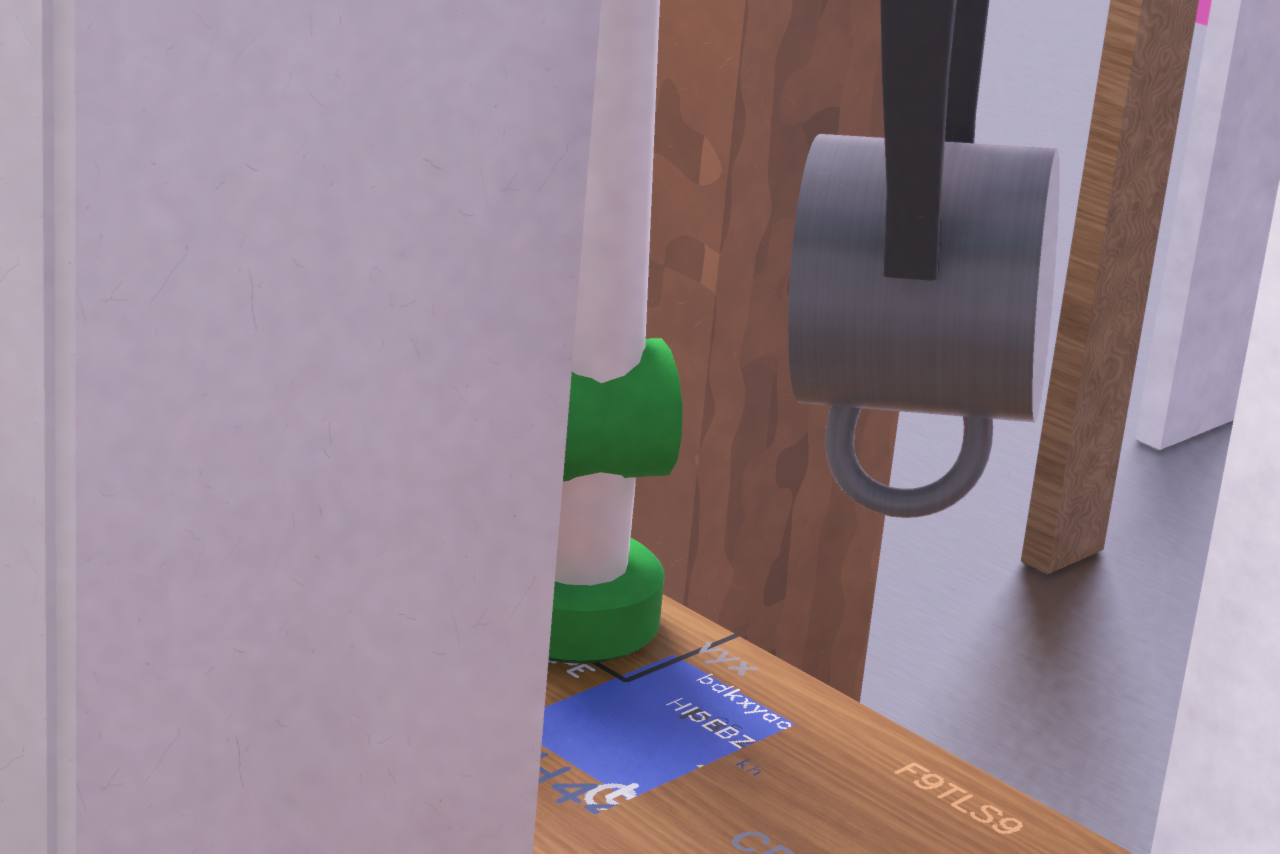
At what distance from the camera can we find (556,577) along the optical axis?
4.287ft

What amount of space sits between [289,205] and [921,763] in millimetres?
590

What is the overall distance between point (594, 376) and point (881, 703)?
74.12 inches

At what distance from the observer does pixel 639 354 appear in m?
1.277

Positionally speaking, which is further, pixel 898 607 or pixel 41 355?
pixel 898 607

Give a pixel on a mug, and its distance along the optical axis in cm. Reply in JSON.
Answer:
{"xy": [923, 326], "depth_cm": 86.8}

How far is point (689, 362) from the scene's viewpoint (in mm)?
2459

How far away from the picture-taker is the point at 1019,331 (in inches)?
33.92

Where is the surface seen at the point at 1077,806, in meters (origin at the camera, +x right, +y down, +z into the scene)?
(0.472, 0.410, 2.926)

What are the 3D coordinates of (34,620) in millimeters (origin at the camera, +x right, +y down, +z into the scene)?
(-167, 54, 749)

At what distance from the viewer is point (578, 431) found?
126.2 cm

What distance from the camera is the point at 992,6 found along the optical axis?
5.931 meters

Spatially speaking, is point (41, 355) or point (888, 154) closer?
point (41, 355)

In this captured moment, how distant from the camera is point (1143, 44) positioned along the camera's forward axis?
10.331 feet

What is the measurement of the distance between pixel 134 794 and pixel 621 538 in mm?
546

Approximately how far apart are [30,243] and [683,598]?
1.859 meters

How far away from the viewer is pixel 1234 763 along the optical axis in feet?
8.623
